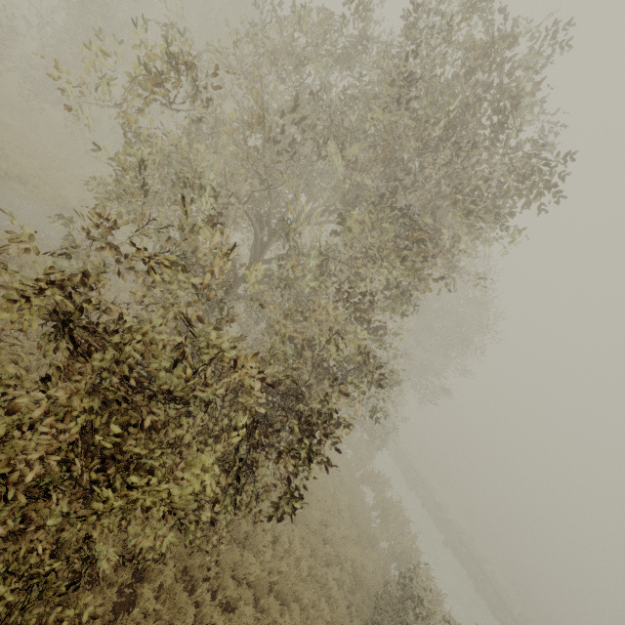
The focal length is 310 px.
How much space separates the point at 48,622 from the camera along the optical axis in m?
3.56

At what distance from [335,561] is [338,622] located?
1.97 m

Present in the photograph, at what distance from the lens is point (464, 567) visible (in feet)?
101

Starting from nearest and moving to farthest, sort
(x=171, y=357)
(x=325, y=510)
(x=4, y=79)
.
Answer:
1. (x=171, y=357)
2. (x=325, y=510)
3. (x=4, y=79)

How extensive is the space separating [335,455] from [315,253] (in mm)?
16784

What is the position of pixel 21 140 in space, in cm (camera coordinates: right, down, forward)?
(-1235, -733, 1329)

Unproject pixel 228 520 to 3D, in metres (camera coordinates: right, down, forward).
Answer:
(-1.39, 3.42, 5.13)

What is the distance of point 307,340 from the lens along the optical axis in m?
6.98

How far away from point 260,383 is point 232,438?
2.30 feet

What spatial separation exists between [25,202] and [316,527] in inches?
656

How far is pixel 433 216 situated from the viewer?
6754mm

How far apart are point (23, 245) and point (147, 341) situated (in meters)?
1.44

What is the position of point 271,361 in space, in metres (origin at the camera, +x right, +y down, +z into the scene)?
(-0.61, 0.74, 4.70)

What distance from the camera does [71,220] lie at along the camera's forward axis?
8.26m

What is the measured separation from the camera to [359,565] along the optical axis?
42.9 ft

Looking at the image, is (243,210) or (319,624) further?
(319,624)

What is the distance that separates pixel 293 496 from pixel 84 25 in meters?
19.6

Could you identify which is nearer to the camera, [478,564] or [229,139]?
[229,139]

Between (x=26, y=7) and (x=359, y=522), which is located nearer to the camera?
(x=359, y=522)

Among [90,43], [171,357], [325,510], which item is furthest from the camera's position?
[325,510]

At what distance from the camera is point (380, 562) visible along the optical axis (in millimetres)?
15461

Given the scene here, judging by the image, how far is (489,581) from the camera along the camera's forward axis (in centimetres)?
3359
